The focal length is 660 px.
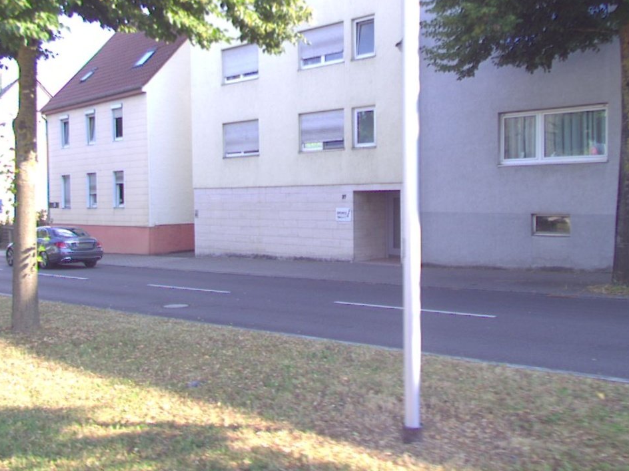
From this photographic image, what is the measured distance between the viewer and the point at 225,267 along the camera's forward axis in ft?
72.3

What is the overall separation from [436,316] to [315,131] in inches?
476

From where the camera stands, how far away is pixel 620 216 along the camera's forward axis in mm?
15437

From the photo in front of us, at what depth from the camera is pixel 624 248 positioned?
15.4 metres

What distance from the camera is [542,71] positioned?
1636 centimetres

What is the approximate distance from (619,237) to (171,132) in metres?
19.8

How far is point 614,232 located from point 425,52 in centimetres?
1303

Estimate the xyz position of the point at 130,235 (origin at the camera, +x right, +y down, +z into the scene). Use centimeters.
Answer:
(-791, -2, 2840)

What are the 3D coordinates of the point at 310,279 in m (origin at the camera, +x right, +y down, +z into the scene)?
(-0.10, 1.11, 17.29)

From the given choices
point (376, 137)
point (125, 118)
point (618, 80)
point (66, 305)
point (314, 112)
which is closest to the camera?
point (66, 305)

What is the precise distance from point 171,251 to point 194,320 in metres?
18.8

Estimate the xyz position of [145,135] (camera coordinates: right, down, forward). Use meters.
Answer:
(-7.04, -4.05, 27.48)

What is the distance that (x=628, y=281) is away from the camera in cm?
1308

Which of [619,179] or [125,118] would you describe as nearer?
[619,179]

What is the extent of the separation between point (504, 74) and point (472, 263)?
16.0 ft

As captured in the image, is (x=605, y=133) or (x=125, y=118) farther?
(x=125, y=118)

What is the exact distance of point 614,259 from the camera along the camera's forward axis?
15541 millimetres

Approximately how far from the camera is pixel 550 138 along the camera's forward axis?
16780mm

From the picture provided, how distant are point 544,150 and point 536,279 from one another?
10.9 feet

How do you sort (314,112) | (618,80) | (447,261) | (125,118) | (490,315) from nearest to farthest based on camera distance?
1. (490,315)
2. (618,80)
3. (447,261)
4. (314,112)
5. (125,118)

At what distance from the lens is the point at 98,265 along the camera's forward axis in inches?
897

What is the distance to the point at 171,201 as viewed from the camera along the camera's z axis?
2833 centimetres
